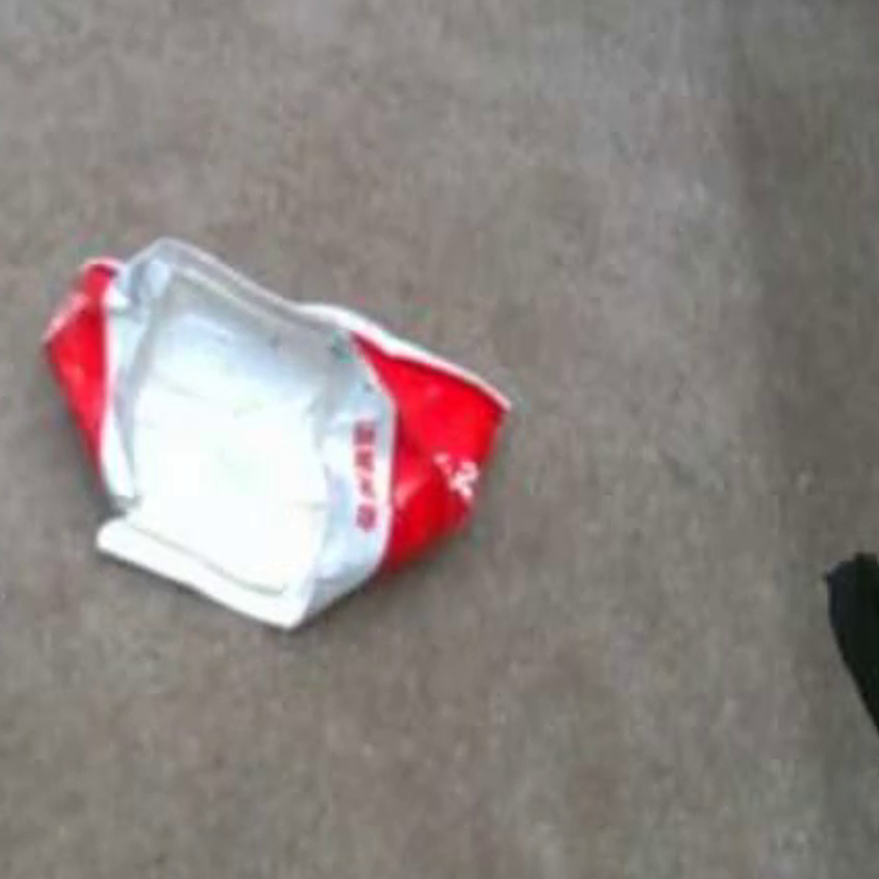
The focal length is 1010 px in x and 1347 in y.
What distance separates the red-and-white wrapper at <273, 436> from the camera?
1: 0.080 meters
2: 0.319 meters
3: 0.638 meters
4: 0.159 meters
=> 2
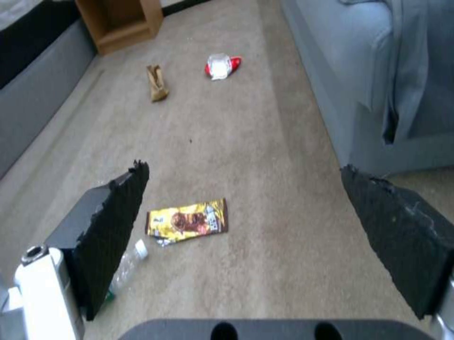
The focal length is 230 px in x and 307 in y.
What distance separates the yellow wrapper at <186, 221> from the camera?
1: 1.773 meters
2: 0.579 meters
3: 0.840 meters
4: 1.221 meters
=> 2
